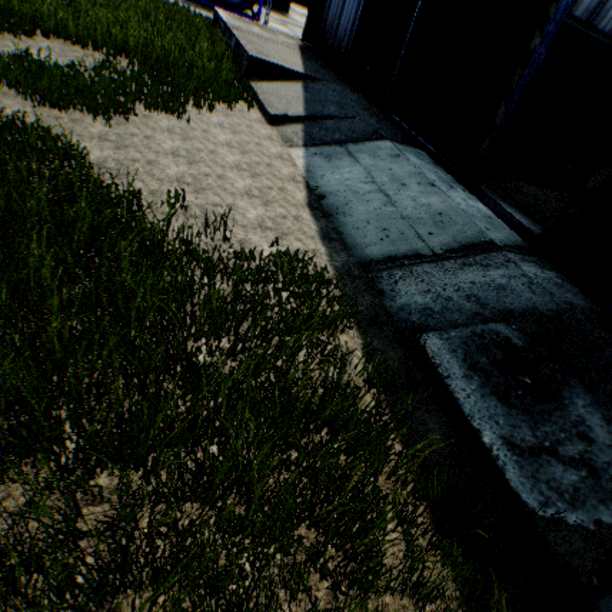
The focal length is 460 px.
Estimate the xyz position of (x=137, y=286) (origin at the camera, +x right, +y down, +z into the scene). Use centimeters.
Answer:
(-135, -13, 394)

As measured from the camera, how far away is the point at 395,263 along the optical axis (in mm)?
6563

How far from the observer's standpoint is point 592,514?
3388 mm

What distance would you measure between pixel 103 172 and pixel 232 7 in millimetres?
20856

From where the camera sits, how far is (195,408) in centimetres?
326

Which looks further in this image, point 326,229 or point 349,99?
point 349,99

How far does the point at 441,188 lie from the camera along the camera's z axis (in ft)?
28.0

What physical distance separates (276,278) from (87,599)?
364 centimetres

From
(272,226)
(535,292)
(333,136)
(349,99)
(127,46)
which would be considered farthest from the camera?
(349,99)

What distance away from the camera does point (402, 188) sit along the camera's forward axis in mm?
8459

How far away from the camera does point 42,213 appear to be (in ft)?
15.8

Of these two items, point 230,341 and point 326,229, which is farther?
point 326,229

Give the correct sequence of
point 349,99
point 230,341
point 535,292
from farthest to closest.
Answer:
point 349,99 > point 535,292 > point 230,341

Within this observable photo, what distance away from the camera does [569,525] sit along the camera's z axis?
307 centimetres

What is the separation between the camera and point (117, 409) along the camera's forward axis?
298 centimetres

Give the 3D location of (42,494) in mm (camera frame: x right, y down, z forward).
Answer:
(-1410, 1022, 2504)

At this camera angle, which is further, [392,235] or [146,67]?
[146,67]

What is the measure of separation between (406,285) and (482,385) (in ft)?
6.63

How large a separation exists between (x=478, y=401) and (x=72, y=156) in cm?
559

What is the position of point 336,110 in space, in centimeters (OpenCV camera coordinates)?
(81, -459, 1159)

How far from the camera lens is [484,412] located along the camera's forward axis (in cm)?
421

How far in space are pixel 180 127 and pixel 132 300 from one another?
5833mm

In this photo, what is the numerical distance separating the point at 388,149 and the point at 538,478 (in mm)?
7802
